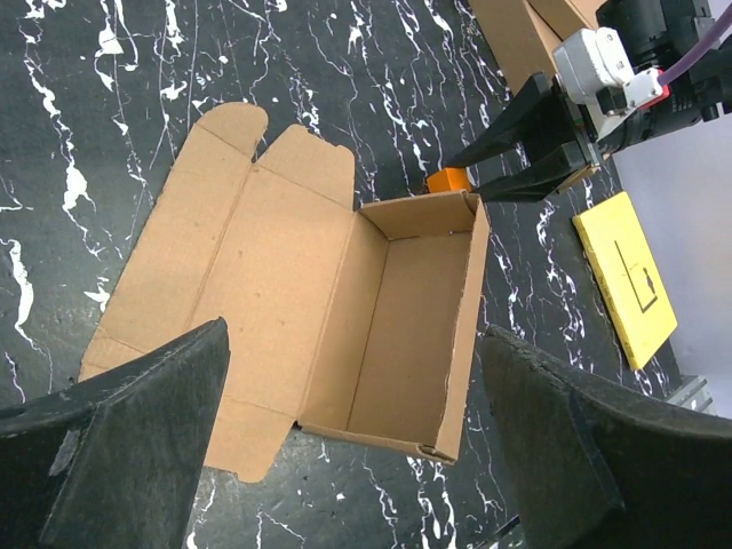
(1) What's the length of the vector from the paper box at (333, 310) to the spot at (54, 434)? (in millimeters) No need to be exact. Digits only.
Solution: 289
(2) Any idea how far the spot at (24, 182) is from the spot at (344, 375)? (in millimeters) No need to be exact. Digits only.
Solution: 244
(3) Checking: how far is the paper box at (333, 310) from my camera right now? (in millimeters) No need to be exact. Digits only.
Solution: 351
(4) Along the optical axis, what's the offset from the spot at (54, 434) to the spot at (423, 243)? (in millimeters) No need to be exact. Digits only.
Solution: 317
(5) Which has the larger depth value, the spot at (666, 368) or the spot at (703, 26)?
Solution: spot at (666, 368)
(6) Estimate the distance between the camera and the spot at (447, 323). (in millimeters) No need to be exact. Digits only.
Solution: 330
(7) What's the z-distance of the spot at (344, 375) from the camera? (in millimeters) No need to be exact. Digits only.
Solution: 347
